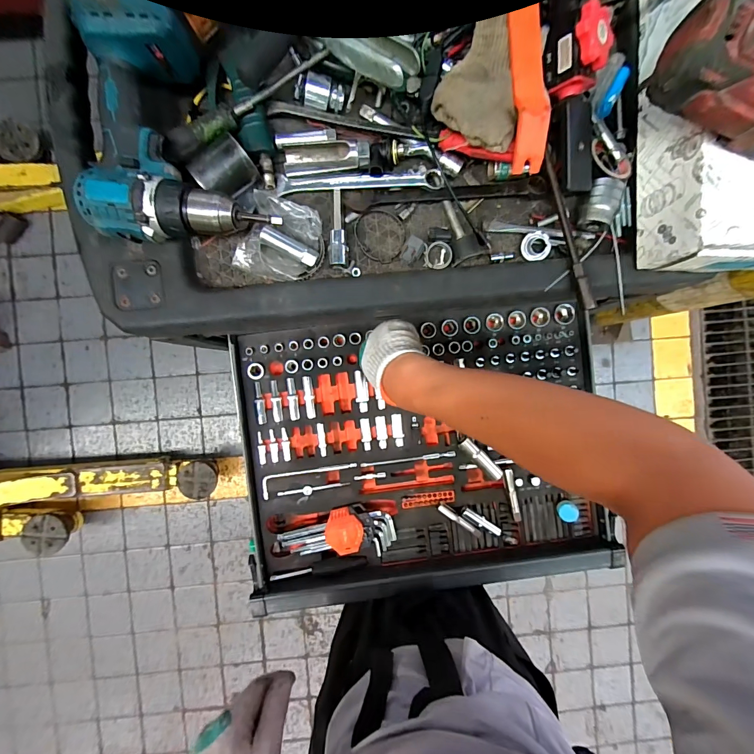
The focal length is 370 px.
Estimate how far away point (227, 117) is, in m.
0.36
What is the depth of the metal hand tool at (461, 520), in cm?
57.9
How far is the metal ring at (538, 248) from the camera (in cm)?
42.6
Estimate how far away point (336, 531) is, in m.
0.56
